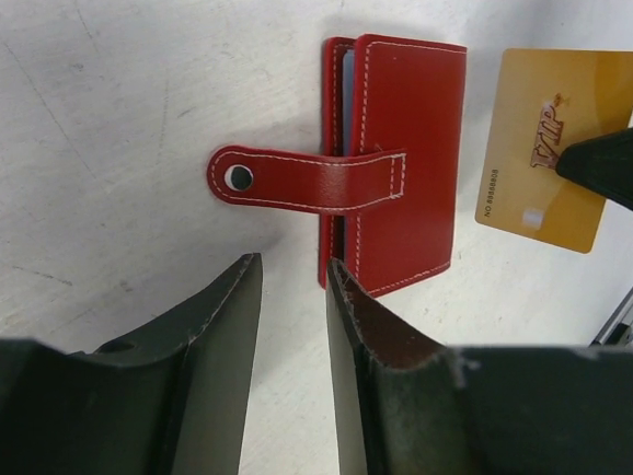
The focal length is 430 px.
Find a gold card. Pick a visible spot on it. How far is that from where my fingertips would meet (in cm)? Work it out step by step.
Where the fingertips would meet: pixel (292, 266), depth ~ 14.9 cm
Gold card: pixel (561, 97), depth ~ 17.8 cm
Ahead = object depth - fingertip depth = 17.8 - 14.9 = 2.9 cm
Right of the fingertips ~ 11.1 cm
Down from the fingertips ~ -6.7 cm
Total distance = sqrt(ahead**2 + right**2 + down**2) = sqrt(2.9**2 + 11.1**2 + (-6.7)**2) = 13.3 cm
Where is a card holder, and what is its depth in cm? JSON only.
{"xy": [380, 187], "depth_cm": 16.4}
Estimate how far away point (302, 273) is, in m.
0.182
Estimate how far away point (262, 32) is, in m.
0.148
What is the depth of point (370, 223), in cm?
17.1
